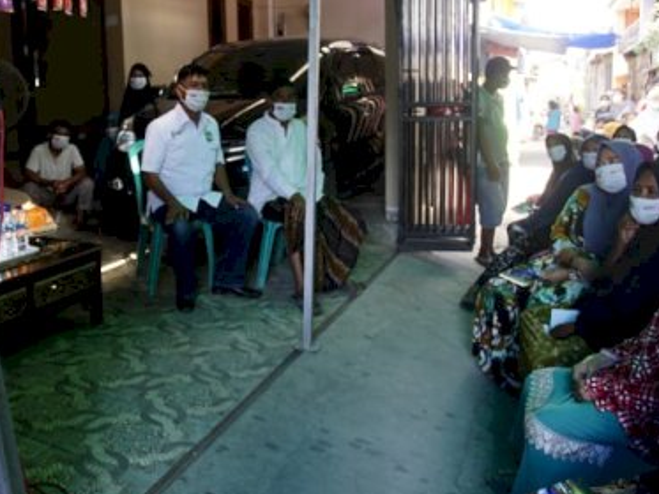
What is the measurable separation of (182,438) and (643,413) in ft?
5.55

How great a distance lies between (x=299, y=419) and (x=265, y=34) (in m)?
11.3

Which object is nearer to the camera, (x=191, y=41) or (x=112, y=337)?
(x=112, y=337)

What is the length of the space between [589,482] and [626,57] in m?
27.0

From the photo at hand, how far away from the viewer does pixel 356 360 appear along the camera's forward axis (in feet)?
13.3

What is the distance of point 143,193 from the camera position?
5123mm

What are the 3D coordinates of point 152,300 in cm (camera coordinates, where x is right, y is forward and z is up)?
(-120, 484, -37)

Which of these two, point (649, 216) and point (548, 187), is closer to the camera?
point (649, 216)

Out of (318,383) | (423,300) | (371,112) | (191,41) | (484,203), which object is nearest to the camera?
(318,383)

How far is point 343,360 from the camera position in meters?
4.03

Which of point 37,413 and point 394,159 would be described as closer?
point 37,413

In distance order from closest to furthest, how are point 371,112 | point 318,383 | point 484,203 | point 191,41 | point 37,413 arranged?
point 37,413 < point 318,383 < point 484,203 < point 371,112 < point 191,41

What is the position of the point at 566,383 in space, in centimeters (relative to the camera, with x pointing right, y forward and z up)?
(84, 285, -49)

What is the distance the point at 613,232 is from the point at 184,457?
2605mm

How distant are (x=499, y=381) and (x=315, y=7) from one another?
2086mm

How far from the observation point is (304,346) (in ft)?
13.5

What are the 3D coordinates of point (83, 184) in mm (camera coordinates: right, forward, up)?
(-2418, 6871, 611)

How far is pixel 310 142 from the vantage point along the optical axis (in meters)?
3.88

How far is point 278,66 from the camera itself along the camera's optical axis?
738cm

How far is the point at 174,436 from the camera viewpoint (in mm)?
3042

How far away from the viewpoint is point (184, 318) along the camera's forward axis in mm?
4516

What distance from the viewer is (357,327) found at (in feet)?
15.0

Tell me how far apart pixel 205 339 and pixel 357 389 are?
98cm
